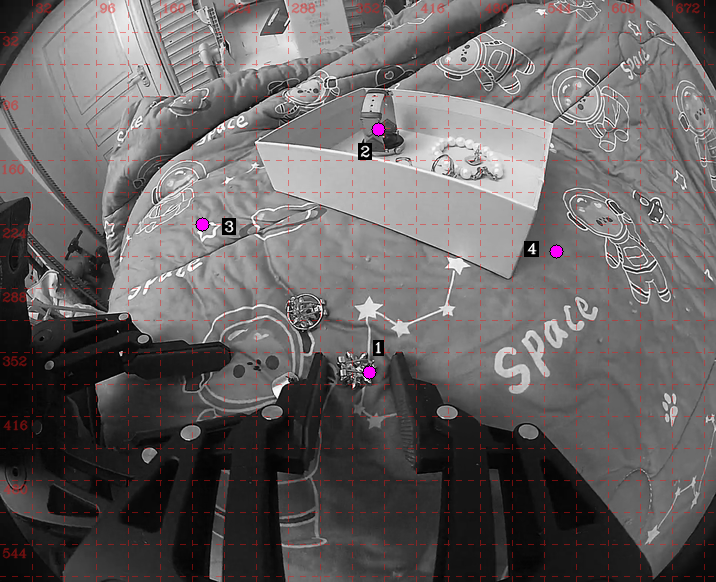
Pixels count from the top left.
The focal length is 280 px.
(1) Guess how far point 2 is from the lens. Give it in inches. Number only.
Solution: 7.9
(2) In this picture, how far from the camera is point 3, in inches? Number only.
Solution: 7.9
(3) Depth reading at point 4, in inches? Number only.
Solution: 5.4
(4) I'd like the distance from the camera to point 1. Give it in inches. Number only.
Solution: 4.7
